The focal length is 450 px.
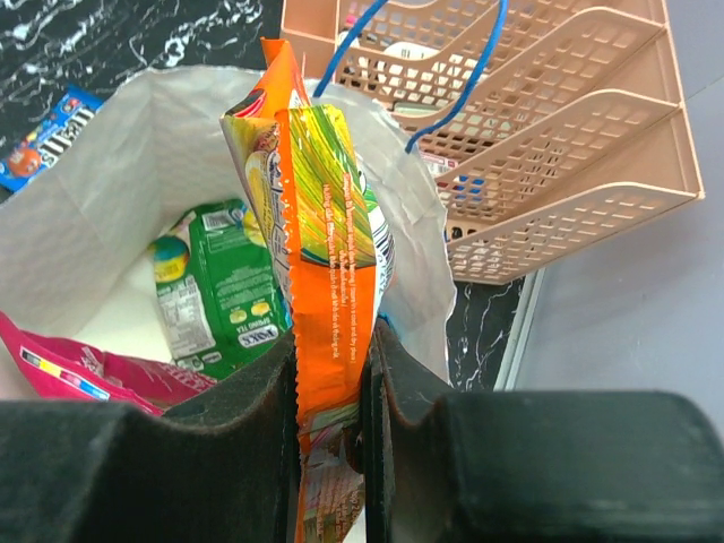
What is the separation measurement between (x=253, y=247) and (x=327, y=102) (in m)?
0.185

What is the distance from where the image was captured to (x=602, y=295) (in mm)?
514

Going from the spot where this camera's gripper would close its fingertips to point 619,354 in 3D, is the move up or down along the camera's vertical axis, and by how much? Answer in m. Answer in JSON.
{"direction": "down", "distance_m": 0.065}

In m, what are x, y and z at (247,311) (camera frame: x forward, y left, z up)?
(0.416, 0.108, -0.034)

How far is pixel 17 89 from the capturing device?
0.479 metres

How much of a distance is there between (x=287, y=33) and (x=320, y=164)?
488 mm

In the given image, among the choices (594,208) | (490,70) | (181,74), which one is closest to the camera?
(181,74)

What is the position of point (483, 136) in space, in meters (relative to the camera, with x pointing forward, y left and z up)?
(0.543, -0.148, 0.171)

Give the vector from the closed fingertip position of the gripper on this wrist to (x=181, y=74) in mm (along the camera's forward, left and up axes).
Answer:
(98, 93, 130)

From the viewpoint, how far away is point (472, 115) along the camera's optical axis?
504mm

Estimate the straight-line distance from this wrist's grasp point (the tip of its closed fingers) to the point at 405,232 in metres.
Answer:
0.197

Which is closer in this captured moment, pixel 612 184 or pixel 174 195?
pixel 612 184

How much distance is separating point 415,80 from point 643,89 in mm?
263

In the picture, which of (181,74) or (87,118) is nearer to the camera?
(181,74)

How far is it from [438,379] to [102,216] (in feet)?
0.926

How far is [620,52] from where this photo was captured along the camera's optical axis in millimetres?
405

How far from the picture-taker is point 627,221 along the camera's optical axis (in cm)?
37.9

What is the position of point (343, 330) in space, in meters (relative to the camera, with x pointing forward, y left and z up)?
(0.095, 0.004, -0.012)

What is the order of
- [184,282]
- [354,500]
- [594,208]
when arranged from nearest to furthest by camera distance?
[354,500] → [594,208] → [184,282]

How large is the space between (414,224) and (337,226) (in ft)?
0.785

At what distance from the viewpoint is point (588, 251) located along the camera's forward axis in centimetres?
57.7

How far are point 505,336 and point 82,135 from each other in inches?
19.63

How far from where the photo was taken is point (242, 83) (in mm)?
265

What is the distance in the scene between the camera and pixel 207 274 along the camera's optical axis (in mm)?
429

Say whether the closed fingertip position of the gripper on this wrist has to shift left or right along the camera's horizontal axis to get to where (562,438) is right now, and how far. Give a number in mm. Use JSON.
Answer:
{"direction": "right", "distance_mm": 23}

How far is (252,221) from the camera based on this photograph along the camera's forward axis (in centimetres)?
42.7

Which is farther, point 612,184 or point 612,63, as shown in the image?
point 612,63
